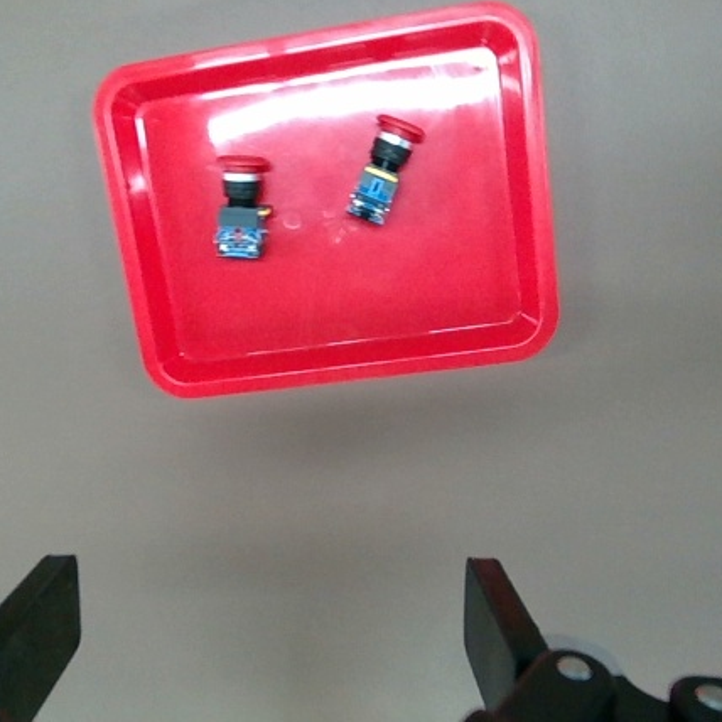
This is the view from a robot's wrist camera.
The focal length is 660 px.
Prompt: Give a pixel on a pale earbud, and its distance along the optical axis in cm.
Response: can't see any pale earbud

Prompt: In the direction the gripper is pointing, how far off is the red tray at <328, 368>?
Response: 35.8 cm

